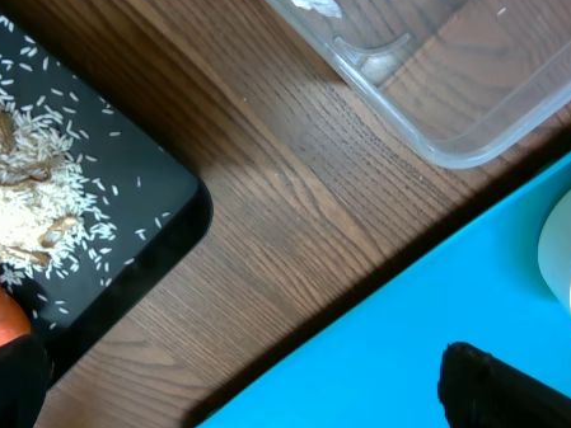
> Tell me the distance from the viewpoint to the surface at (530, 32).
22.8 centimeters from the camera.
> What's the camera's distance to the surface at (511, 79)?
I'd estimate 23.7 centimeters.
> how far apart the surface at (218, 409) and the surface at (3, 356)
About 26.9 centimeters.
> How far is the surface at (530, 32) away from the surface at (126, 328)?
I get 29.8 centimeters.
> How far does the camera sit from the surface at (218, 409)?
Estimated at 31.3 centimeters.
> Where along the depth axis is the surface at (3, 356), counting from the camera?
Approximately 7.4 centimeters.
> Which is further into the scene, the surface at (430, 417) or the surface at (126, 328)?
I think the surface at (430, 417).
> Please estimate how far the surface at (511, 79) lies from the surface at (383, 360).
Best guess: 20.0 centimeters.
